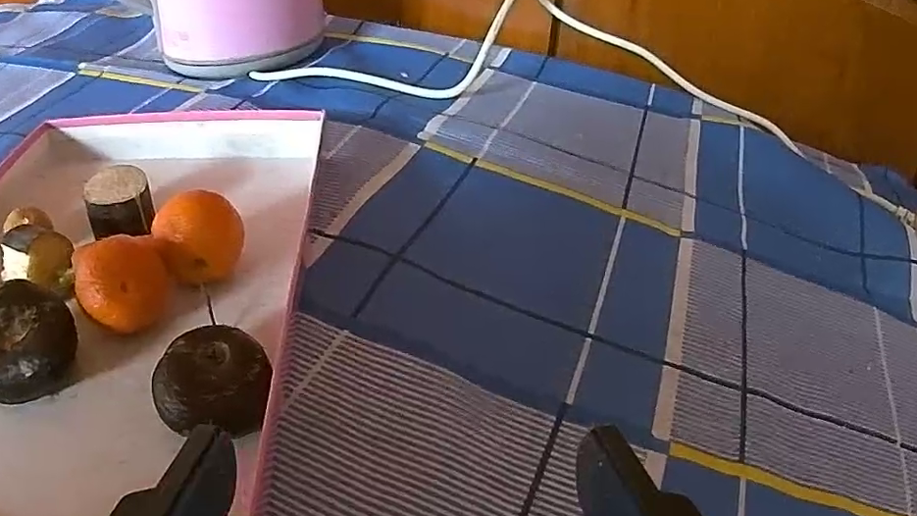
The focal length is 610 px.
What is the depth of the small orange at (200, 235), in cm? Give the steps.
Physical size ≈ 4.1 cm
Edges: (180, 192), (222, 280)
Size in pixels = √((222 - 180)² + (280 - 192)²) = 98 px
Distance from the camera = focal length · physical size / size in pixels = 610 · 4.1 / 98 = 25.5 cm
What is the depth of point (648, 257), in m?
0.305
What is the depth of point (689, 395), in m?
0.233
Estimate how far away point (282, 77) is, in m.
0.435
